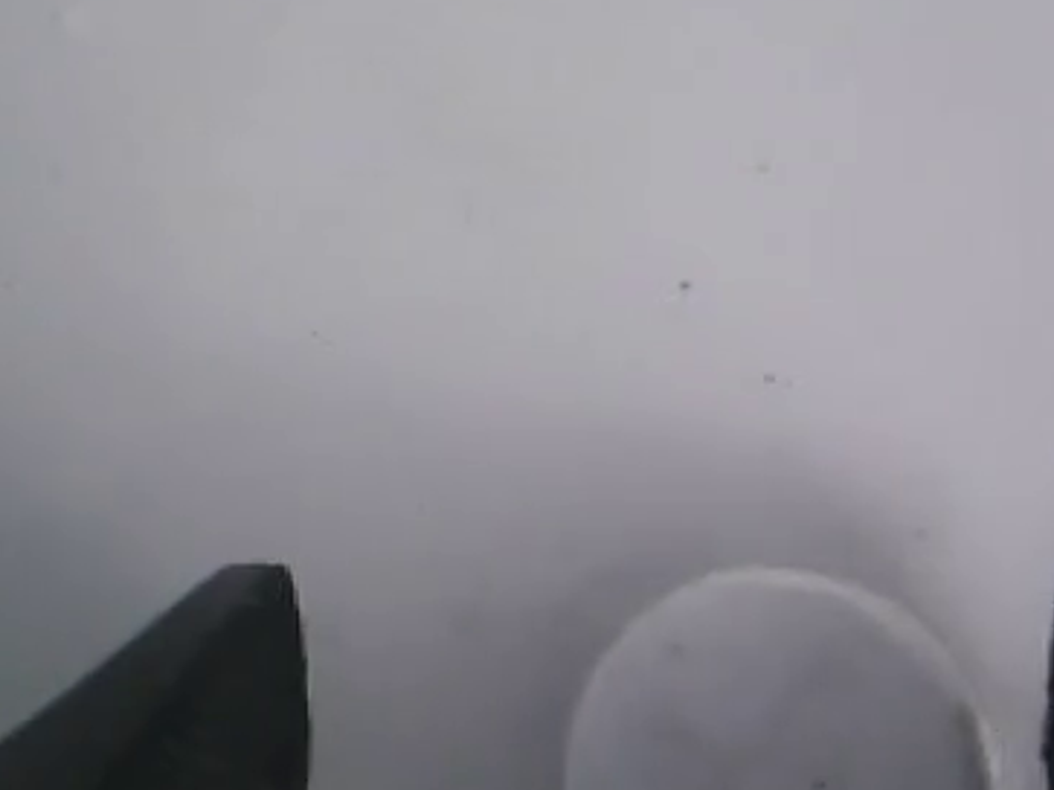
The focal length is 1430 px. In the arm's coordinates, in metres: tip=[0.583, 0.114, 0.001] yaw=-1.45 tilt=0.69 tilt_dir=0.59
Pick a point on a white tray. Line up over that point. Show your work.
White tray: pixel (512, 135)
Going straight down, the gripper lands at: (775, 665)
Offset right in the picture ≈ -0.034 m
Offset up in the picture ≈ 0.063 m
Picture right, in the arm's axes = (cos(yaw), sin(yaw)) = (cos(-1.45), sin(-1.45)) = (0.121, -0.993)
Picture up, in the arm's axes = (-sin(yaw), cos(yaw)) = (0.993, 0.121)
Move = offset right × picture right + offset up × picture up = -0.034 × (0.121, -0.993) + 0.063 × (0.993, 0.121) = (0.058, 0.041) m
Target = tip + move = (0.583, 0.114) + (0.058, 0.041) = (0.641, 0.155) m
Length of the move = √(0.058² + 0.041²) = 0.071 m
Lined up before moving (within 0.02 m)? 0.071 ≥ 0.02, so no
